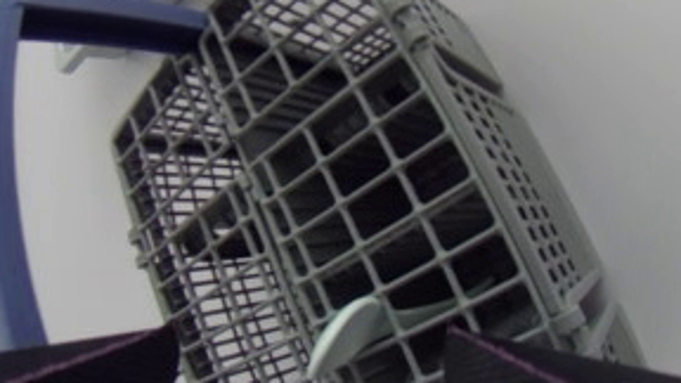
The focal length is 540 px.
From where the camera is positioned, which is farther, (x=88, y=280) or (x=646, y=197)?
(x=88, y=280)

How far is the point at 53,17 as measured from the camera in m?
0.143

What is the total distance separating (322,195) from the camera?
0.581 feet

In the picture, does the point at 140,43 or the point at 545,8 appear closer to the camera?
the point at 140,43

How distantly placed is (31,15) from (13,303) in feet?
0.301

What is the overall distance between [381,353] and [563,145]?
0.141 meters

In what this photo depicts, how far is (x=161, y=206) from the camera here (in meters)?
0.215

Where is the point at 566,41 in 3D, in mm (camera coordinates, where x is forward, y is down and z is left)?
(235, -72, -109)

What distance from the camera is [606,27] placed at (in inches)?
8.79

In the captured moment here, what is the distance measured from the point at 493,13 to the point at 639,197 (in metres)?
0.117

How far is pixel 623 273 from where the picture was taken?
219 millimetres

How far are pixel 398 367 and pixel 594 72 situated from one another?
165mm

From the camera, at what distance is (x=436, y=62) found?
0.493 feet

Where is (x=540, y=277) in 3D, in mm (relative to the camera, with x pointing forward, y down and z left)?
(128, 22, -51)

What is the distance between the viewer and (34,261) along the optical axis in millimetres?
552

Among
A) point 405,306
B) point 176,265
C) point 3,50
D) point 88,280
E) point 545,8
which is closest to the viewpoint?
point 3,50

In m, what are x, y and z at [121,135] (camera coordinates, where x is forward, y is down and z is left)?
(0.233, -0.026, 0.101)

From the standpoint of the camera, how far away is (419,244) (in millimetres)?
156

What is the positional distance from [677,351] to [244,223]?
0.197 meters

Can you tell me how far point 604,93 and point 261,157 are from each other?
0.524 feet

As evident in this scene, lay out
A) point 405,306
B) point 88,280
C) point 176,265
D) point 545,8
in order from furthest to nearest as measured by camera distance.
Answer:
point 88,280 > point 545,8 > point 176,265 > point 405,306

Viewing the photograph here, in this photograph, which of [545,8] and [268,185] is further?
[545,8]

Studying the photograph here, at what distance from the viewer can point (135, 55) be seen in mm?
431
